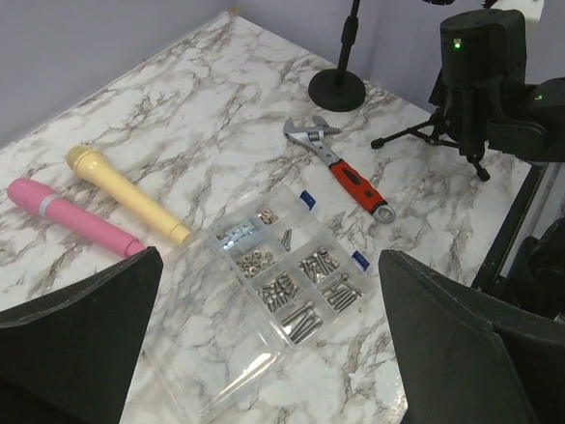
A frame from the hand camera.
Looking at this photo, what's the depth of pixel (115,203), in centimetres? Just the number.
56.9
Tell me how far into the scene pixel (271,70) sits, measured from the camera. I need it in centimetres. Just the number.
75.4
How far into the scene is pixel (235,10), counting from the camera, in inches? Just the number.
35.2
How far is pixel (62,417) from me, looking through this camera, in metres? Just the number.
0.085
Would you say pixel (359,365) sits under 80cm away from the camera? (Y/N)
Y
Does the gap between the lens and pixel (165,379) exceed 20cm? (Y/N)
Y
